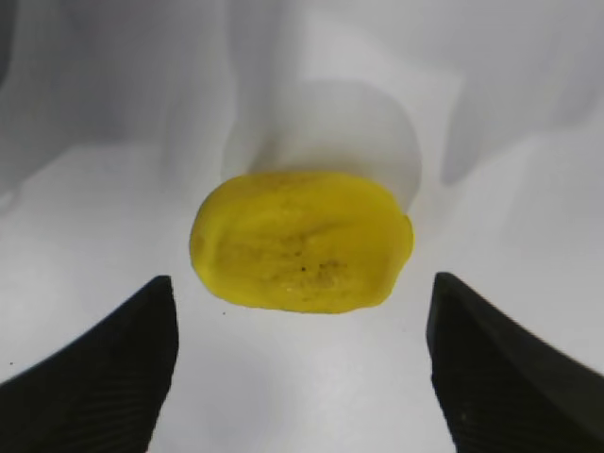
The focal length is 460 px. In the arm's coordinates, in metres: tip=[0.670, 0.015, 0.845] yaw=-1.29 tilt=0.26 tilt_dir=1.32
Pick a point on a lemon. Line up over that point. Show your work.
Lemon: pixel (302, 240)
Going straight down, the gripper lands at: (304, 294)
Offset right in the picture ≈ -0.001 m
Offset up in the picture ≈ 0.015 m
Picture right, in the arm's axes = (cos(yaw), sin(yaw)) = (cos(-1.29), sin(-1.29)) = (0.277, -0.961)
Picture up, in the arm's axes = (-sin(yaw), cos(yaw)) = (0.961, 0.277)
Move = offset right × picture right + offset up × picture up = -0.001 × (0.277, -0.961) + 0.015 × (0.961, 0.277) = (0.014, 0.005) m
Goal = tip + move = (0.670, 0.015) + (0.014, 0.005) = (0.684, 0.020) m
Length of the move = √(0.014² + 0.005²) = 0.015 m
Lined up already (within 0.02 m)? 0.015 < 0.02, so yes
